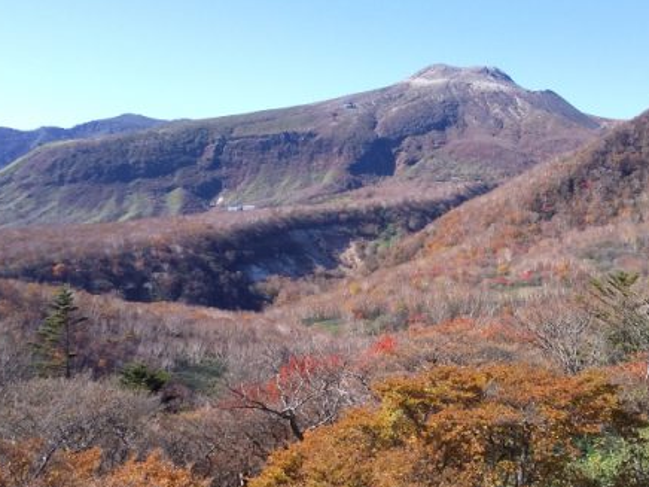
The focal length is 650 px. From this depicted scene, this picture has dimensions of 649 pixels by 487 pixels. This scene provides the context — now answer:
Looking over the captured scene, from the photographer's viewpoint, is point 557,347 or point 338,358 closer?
point 557,347

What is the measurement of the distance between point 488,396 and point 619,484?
2.14 metres

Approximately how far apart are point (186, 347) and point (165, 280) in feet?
111

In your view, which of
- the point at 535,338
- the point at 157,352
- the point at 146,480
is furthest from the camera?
the point at 157,352

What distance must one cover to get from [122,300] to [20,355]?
39.9 metres

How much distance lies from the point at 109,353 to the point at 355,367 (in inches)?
984

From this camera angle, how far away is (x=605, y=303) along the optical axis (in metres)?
27.5

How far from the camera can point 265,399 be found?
71.4 feet

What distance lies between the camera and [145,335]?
5122cm

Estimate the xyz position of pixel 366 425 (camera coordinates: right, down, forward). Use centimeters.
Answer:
(63, 262, 936)

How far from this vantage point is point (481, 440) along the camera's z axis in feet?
27.5

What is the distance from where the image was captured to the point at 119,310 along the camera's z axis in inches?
2255

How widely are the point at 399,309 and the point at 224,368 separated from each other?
62.5 ft

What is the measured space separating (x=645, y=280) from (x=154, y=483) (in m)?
49.1

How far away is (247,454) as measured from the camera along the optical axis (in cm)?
1682

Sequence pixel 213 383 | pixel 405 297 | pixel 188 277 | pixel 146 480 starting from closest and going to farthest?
pixel 146 480, pixel 213 383, pixel 405 297, pixel 188 277

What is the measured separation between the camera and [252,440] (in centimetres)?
1674

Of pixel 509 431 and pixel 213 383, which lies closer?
pixel 509 431

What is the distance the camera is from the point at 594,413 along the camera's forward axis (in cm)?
824

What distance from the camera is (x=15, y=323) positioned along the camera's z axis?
46789mm

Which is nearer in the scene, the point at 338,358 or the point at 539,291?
the point at 338,358

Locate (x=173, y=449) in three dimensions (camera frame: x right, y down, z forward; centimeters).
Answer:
(-383, 535, 1769)

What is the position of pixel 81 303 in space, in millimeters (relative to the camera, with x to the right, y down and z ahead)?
(-19450, 4933, 57181)
